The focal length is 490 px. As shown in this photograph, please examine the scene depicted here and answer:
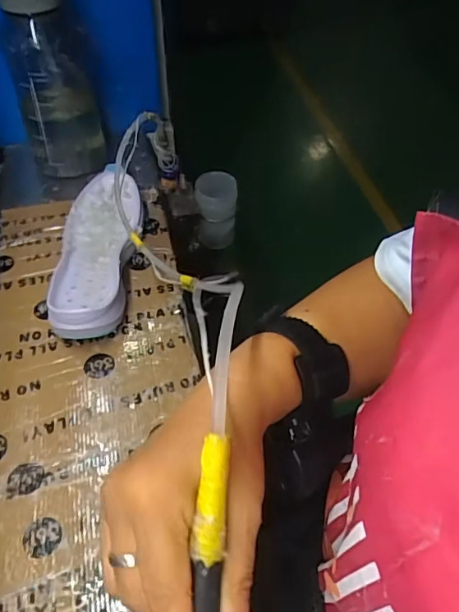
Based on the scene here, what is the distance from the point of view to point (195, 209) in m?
0.86

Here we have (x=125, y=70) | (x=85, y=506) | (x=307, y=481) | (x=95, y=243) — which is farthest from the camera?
(x=125, y=70)

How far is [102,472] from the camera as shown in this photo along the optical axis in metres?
0.48

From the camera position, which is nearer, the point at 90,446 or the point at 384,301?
the point at 384,301

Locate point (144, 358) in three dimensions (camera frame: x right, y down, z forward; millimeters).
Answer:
(-98, 60, 571)

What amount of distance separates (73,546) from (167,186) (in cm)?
54.8

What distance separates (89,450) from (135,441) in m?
0.05

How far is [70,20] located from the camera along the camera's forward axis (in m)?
0.69

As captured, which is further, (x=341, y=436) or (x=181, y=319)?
(x=181, y=319)

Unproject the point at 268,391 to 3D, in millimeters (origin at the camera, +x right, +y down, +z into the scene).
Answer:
(21, 46, 263)

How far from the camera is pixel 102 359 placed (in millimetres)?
565

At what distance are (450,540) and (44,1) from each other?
2.405ft

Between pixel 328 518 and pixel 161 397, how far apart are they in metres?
0.28

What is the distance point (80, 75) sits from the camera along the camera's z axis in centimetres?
77.3

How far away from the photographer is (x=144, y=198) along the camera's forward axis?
0.77m

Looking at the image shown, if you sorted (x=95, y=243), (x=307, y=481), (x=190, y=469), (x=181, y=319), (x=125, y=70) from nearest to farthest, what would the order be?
(x=190, y=469) < (x=307, y=481) < (x=181, y=319) < (x=95, y=243) < (x=125, y=70)

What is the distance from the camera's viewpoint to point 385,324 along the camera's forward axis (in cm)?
31.8

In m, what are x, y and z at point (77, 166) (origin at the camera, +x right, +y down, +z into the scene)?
(-0.245, -0.226, 0.794)

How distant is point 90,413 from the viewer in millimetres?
524

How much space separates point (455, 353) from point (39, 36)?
2.210ft

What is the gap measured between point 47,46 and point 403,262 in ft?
1.95

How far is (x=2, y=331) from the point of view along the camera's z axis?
581mm

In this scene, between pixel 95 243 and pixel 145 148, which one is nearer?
pixel 95 243
